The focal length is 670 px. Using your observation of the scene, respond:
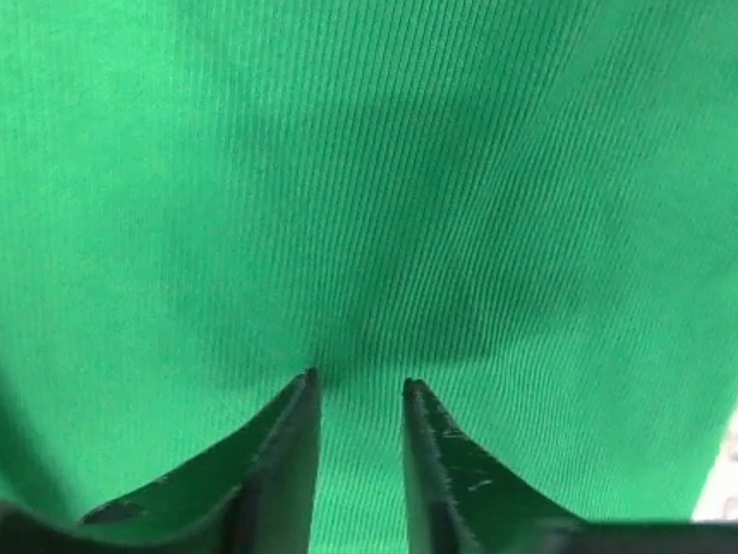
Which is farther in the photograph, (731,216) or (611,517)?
(611,517)

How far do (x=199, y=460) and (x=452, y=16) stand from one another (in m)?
0.086

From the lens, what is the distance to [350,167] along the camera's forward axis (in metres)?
0.134

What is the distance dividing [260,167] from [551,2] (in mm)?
61

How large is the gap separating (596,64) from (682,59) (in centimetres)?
1.8

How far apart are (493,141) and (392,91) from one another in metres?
0.023

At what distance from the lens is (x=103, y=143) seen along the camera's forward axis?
0.126m

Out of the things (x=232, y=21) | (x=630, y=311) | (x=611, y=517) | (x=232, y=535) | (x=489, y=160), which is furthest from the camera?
(x=611, y=517)

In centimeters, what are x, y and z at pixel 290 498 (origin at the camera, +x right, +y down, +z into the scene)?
(-1.2, 3.4, 10.3)

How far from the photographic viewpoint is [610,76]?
0.131 metres

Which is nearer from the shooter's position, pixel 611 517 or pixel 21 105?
pixel 21 105

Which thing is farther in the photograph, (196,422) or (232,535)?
(196,422)

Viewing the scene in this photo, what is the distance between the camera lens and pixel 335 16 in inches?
4.62

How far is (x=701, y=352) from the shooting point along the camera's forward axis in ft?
0.580

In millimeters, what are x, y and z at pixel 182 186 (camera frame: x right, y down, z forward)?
(-36, -17, 131)

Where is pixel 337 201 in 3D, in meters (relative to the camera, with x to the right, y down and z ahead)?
(-0.006, -0.015, 0.138)

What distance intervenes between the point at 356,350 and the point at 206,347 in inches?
1.35

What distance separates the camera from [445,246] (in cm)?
14.7

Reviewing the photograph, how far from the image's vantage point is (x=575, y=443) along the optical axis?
0.188 m

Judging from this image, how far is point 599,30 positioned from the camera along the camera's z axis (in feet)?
0.407

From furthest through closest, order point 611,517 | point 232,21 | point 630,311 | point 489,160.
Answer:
point 611,517, point 630,311, point 489,160, point 232,21

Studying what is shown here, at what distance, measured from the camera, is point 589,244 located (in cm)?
15.2

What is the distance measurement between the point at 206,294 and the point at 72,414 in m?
0.047
